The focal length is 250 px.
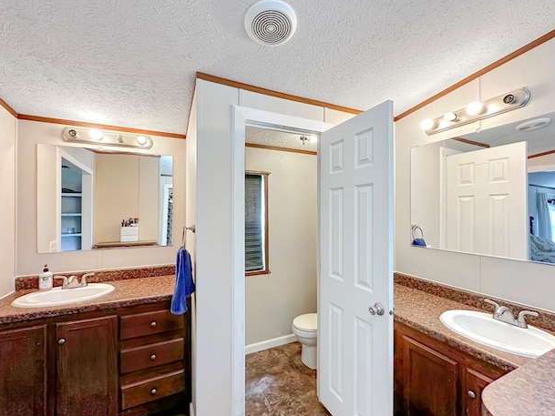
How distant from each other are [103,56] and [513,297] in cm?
264

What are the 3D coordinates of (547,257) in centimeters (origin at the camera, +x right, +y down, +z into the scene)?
(144, 26, 131)

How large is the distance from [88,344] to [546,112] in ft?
9.84

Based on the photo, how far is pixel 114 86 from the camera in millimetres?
1590

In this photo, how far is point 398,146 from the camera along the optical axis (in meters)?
2.19

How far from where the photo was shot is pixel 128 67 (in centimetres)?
140

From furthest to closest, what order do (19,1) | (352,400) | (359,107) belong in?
(359,107)
(352,400)
(19,1)

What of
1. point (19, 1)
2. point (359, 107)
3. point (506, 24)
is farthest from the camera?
point (359, 107)

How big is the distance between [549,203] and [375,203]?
91 centimetres

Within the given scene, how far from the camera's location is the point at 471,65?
1.52 metres

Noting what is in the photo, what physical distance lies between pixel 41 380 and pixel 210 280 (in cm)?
120

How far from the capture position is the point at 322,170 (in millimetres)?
1852

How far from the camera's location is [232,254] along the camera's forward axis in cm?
151

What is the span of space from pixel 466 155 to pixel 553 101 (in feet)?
1.54

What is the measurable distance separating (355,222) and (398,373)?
100cm

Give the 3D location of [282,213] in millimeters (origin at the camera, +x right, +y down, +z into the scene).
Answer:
(53, 62, 2868)

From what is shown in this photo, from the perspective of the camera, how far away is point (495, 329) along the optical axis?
138 cm

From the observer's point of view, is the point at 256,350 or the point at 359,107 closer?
the point at 359,107

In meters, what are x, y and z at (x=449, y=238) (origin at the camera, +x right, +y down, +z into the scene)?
(1.24, 0.22, 1.78)

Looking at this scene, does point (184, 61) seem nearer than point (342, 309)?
Yes

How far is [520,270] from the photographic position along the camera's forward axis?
1409mm

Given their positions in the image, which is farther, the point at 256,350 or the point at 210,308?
the point at 256,350

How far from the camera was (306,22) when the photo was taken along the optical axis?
111 centimetres
